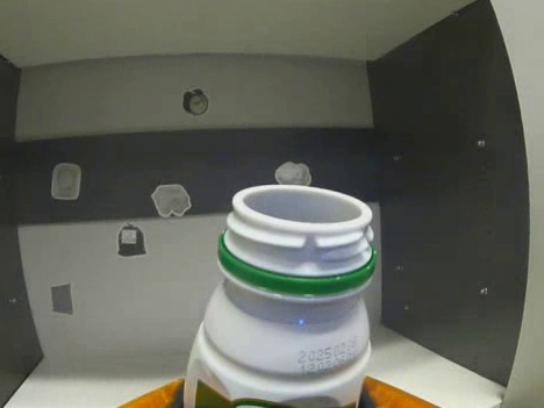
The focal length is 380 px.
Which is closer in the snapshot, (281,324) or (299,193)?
(281,324)

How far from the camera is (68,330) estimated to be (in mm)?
417

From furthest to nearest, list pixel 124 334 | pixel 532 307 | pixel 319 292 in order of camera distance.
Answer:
pixel 124 334 > pixel 532 307 > pixel 319 292

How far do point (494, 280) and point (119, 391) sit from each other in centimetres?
41.6

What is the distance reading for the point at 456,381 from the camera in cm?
31.4

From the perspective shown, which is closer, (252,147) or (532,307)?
(532,307)

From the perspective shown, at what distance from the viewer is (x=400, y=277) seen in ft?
1.562

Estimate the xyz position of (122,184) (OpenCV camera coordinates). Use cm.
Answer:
(-18.3, -2.7, 42.9)

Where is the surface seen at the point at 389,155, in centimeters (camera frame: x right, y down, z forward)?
(16.0, -7.5, 48.4)

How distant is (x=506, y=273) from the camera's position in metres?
0.290

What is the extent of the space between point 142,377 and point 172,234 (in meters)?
0.206

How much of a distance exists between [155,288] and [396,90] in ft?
1.408

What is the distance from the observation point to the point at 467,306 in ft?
1.128

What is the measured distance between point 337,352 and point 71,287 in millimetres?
437

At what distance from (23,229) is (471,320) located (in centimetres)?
54.0

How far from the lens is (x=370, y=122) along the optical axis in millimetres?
516

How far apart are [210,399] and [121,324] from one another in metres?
0.407

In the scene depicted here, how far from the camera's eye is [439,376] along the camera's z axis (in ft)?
1.102

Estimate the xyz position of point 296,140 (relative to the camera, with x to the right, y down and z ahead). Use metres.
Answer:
(0.033, -0.096, 0.483)

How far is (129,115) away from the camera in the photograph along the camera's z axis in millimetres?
428

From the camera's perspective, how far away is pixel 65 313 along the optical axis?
41.6 cm

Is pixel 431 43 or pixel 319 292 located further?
pixel 431 43

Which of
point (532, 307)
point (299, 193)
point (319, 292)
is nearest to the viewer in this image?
point (319, 292)
